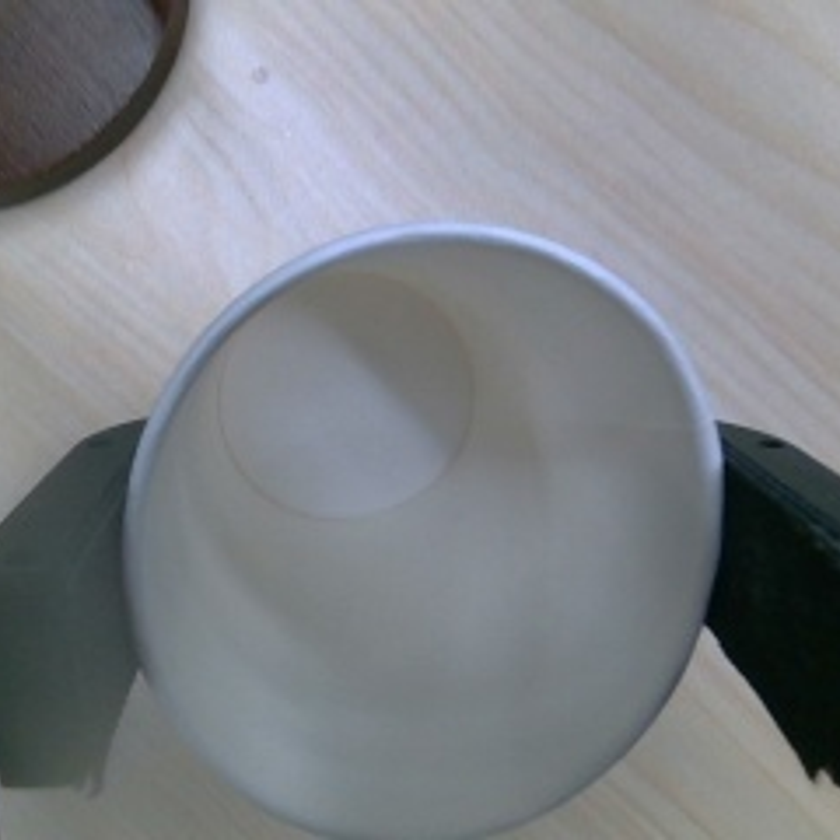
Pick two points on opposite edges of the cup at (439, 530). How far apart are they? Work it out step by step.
Actual size ≈ 6.4 cm
Opposite edges: (127, 530), (715, 530)
Size in pixels = 715 − 127 = 588 px
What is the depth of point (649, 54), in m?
0.17
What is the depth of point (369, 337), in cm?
14.5
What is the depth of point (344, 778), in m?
0.09
